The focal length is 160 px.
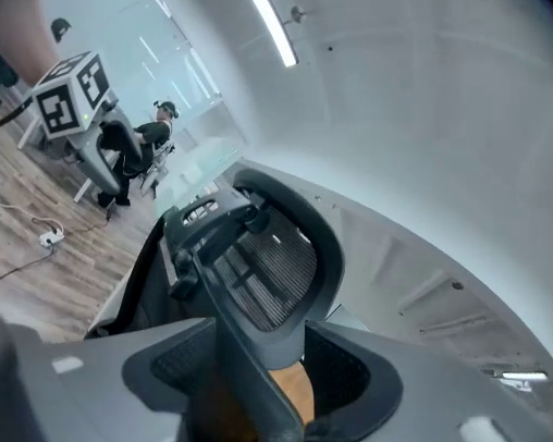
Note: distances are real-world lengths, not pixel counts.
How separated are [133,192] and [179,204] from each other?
86.2 cm

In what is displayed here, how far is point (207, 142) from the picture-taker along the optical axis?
2.738 metres

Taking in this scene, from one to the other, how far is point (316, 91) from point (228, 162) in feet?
6.508

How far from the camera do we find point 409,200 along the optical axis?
1.370 metres

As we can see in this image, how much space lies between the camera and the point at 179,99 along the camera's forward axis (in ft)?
6.550

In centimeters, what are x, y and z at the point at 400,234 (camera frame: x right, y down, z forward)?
(111.5, 9.6, 131.8)

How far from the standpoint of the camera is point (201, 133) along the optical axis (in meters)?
2.593

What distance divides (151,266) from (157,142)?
1.725m

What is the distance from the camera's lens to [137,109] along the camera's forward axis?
5.481ft

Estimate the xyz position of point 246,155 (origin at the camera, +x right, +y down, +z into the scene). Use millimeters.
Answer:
(-575, -1321, 3170)

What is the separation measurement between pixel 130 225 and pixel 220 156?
1992mm

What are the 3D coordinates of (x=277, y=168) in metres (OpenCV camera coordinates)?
(0.015, -0.803, 2.480)

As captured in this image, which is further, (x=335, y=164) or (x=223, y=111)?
(x=223, y=111)

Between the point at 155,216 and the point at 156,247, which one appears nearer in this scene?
the point at 156,247

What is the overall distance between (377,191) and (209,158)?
280.2cm

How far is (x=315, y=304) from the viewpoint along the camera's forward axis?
199 mm

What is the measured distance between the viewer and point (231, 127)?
111.76 inches

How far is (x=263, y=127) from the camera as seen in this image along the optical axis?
10.191ft

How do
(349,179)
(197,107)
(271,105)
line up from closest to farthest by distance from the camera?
1. (349,179)
2. (197,107)
3. (271,105)

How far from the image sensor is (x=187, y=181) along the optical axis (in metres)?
2.812

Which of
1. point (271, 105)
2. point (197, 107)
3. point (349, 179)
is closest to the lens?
point (349, 179)

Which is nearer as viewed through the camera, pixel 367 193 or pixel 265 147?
pixel 367 193

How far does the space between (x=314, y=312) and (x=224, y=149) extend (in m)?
3.343
